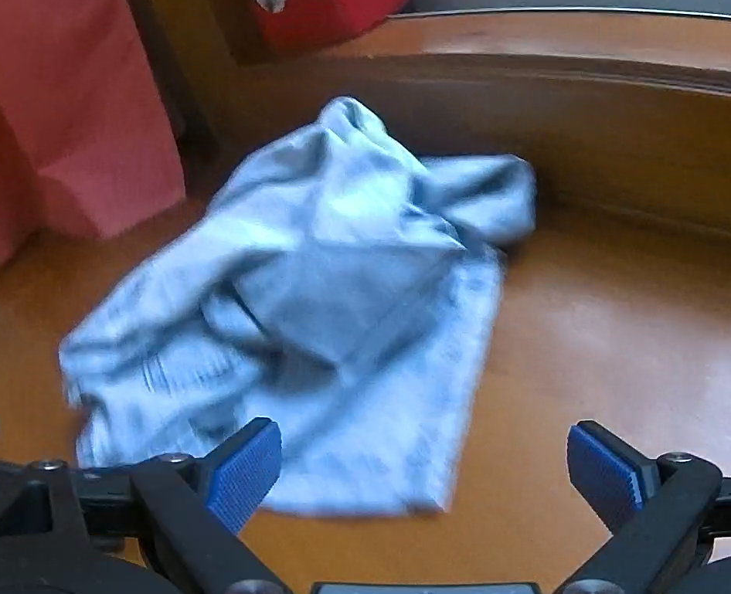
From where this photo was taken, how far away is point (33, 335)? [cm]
Roughly 44.5 cm
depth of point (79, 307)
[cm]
Roughly 44.7 cm
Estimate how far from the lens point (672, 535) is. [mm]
Roughly 66 mm
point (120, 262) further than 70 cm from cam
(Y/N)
N
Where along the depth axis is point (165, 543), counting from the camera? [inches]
Roughly 2.9 in
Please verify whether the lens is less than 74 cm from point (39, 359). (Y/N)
Y
